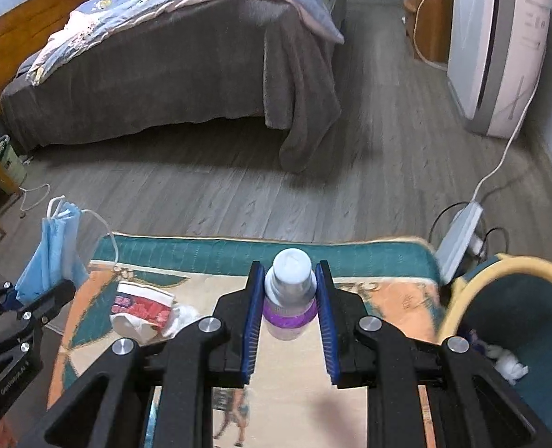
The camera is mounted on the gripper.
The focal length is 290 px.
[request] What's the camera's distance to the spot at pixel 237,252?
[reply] 37.0 centimeters
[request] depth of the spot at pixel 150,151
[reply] 98.8 centimeters
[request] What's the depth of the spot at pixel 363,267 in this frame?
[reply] 32.4 centimeters
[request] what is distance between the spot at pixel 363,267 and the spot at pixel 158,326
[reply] 25.8 centimeters
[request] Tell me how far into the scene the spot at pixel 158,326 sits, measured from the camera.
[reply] 31.6 centimeters
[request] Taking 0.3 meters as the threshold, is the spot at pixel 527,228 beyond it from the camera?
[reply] Yes
